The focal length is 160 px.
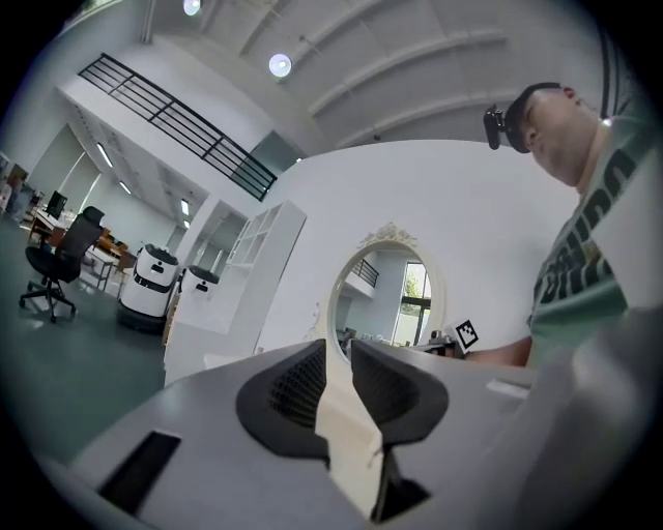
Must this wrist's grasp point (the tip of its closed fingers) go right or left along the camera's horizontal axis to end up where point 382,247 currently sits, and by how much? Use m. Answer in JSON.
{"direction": "right", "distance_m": 0.236}

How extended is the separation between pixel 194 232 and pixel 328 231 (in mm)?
2527

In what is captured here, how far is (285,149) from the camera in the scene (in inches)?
153.53

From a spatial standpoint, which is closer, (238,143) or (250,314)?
(250,314)

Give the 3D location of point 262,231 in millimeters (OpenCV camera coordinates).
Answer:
(-643, -299, 1327)

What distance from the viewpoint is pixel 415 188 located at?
80.4cm

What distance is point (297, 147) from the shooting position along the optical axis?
11.829 feet

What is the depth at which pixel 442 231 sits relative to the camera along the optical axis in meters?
0.613

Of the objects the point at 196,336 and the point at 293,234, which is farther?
the point at 293,234

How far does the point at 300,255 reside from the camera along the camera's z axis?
1194mm

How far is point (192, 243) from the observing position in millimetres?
2079

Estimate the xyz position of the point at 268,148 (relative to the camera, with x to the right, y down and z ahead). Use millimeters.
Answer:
(-2001, -3575, 3975)

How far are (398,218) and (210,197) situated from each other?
10.213 feet

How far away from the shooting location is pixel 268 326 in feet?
3.461

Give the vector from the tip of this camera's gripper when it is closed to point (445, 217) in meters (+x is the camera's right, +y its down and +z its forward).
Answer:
(0.514, -0.271, 0.515)

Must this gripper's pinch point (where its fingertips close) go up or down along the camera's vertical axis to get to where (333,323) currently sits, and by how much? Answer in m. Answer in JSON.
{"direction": "down", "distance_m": 0.239}

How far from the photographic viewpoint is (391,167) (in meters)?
1.025

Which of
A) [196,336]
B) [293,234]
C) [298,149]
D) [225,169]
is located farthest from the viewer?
[298,149]

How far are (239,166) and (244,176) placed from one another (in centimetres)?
25.7

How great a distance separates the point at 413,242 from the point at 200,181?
11.159ft

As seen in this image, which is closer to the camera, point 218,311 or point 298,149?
point 218,311

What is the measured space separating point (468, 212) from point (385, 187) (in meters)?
0.547

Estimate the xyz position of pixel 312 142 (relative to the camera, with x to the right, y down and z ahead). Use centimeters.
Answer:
(-61.6, -349.8, 379.5)

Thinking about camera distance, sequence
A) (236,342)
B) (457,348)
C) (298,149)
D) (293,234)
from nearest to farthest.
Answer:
(457,348), (236,342), (293,234), (298,149)

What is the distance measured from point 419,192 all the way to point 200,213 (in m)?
3.143

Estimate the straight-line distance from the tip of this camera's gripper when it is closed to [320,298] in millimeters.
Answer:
731

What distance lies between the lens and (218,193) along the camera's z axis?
2.367 metres
